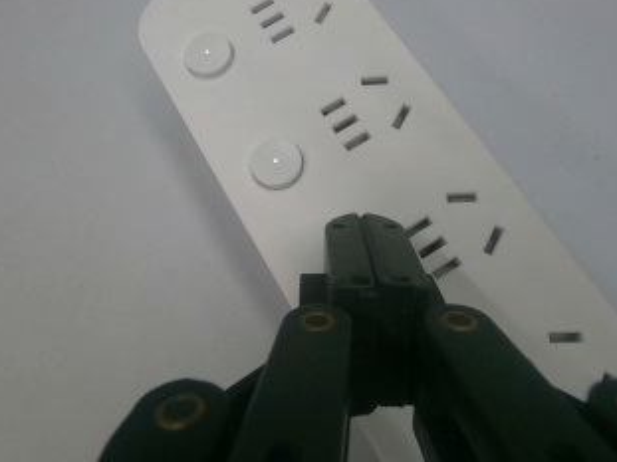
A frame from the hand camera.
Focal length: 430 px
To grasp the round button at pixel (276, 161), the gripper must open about 0.6 in.
